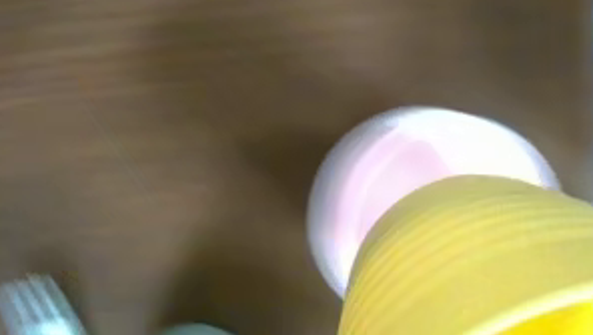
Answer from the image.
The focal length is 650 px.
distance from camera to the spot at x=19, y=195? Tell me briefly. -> The depth of the spot at x=19, y=195 is 29.5 centimetres.
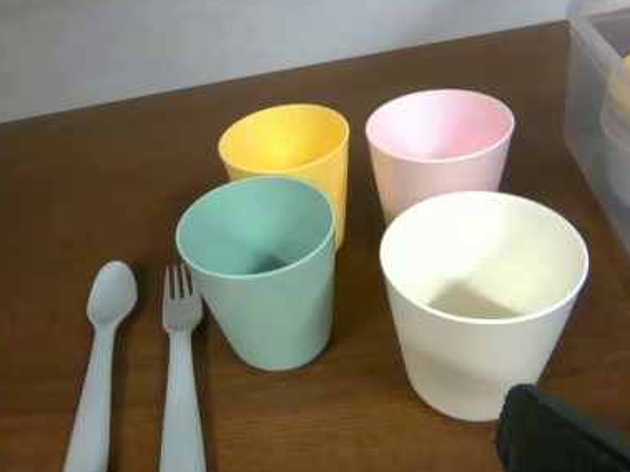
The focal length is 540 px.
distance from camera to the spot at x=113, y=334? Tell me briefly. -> The depth of the spot at x=113, y=334 is 32.2 centimetres.
